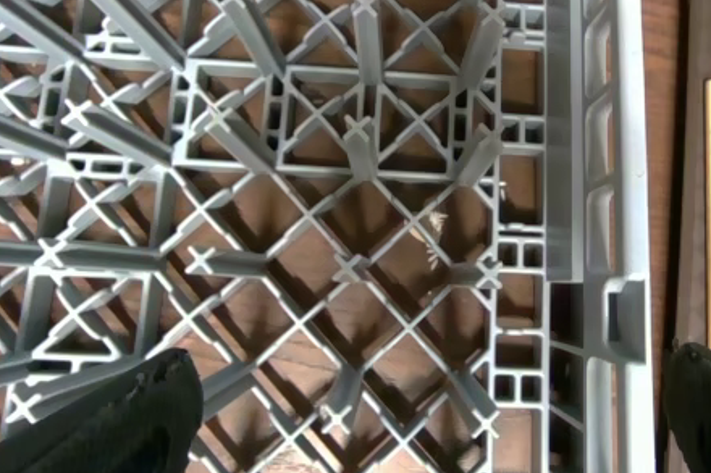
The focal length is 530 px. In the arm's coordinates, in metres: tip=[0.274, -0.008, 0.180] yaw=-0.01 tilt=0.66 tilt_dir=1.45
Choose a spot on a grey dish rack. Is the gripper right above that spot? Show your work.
Grey dish rack: at (10, 123)
Where the gripper would land: (395, 323)
Gap right in the image ≈ -0.174 m
Gap up in the image ≈ 0.086 m
Image right, in the arm's axes = (cos(yaw), sin(yaw)) = (cos(-0.01), sin(-0.01)) = (1.000, -0.010)
Image up, in the arm's axes = (-sin(yaw), cos(yaw)) = (0.010, 1.000)
Move = gap right × image right + gap up × image up = -0.174 × (1.000, -0.010) + 0.086 × (0.010, 1.000) = (-0.173, 0.088) m
Target = tip + move = (0.274, -0.008) + (-0.173, 0.088) = (0.101, 0.080) m
Distance to move = √((-0.173)² + 0.088²) = 0.194 m
Lined up (within 0.02 m)? 0.194 ≥ 0.02, so no
